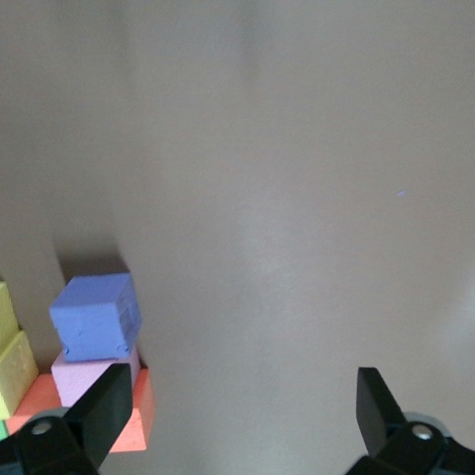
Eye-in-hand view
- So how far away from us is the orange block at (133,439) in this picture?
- 389 millimetres
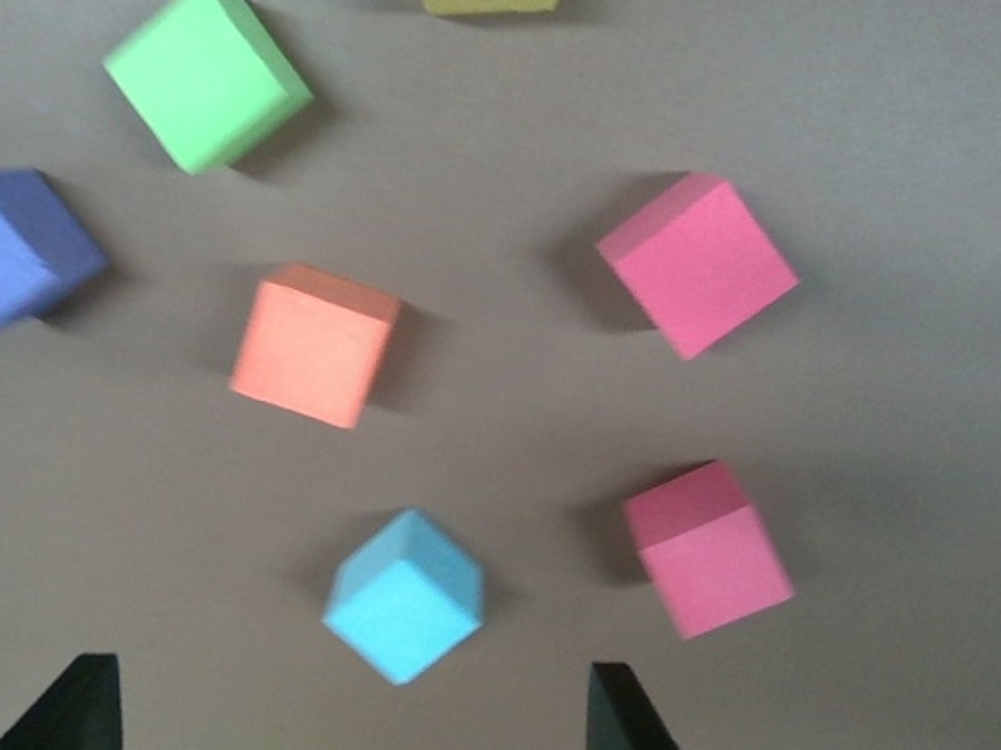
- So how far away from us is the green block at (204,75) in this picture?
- 352 millimetres
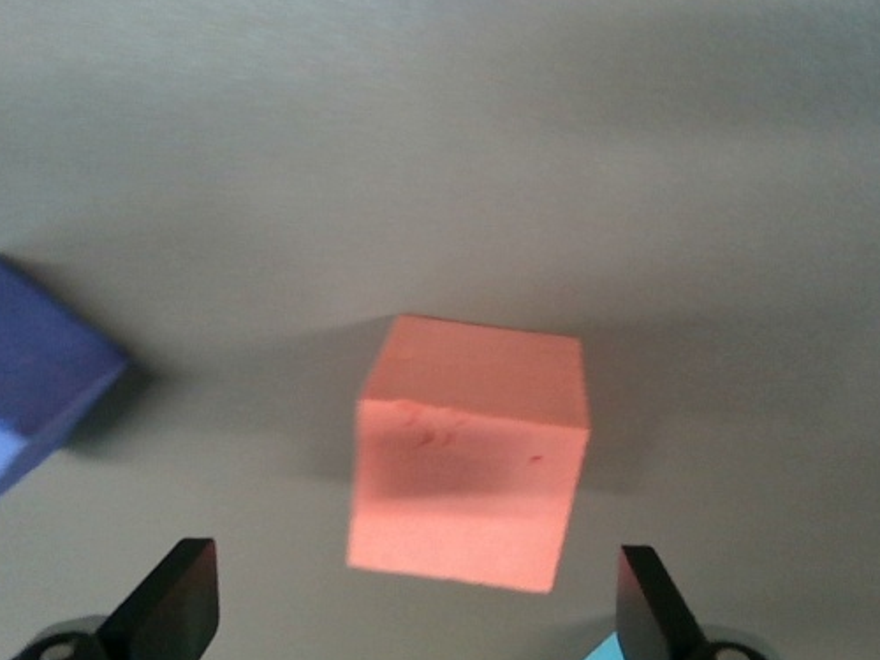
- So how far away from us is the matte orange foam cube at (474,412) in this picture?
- 184 millimetres
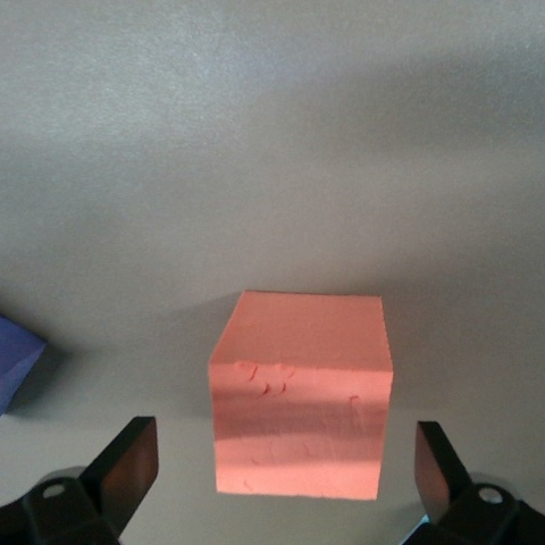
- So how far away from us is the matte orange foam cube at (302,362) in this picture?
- 150 millimetres
